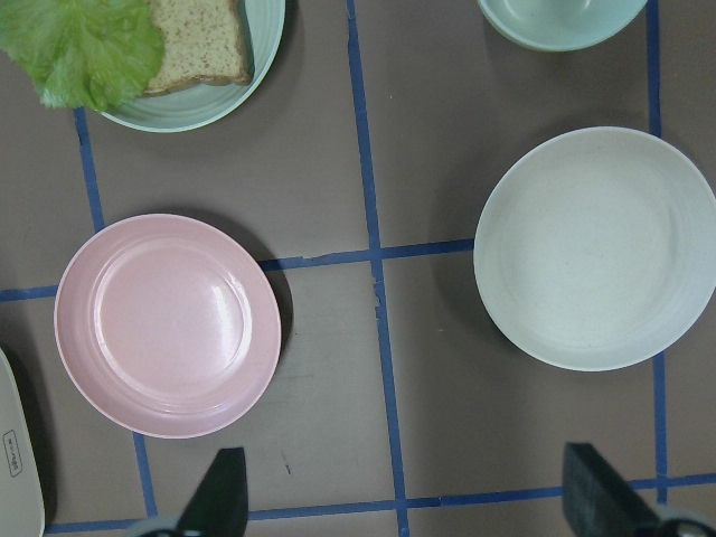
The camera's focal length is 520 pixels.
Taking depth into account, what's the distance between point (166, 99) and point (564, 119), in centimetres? 33.7 centimetres.
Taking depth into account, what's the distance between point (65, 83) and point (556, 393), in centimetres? 49.0 centimetres.
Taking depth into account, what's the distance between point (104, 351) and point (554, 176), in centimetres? 43.0 centimetres.
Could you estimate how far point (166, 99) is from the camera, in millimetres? 438 millimetres.
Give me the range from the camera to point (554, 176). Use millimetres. 433 millimetres.
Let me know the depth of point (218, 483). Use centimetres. 12.5 centimetres.
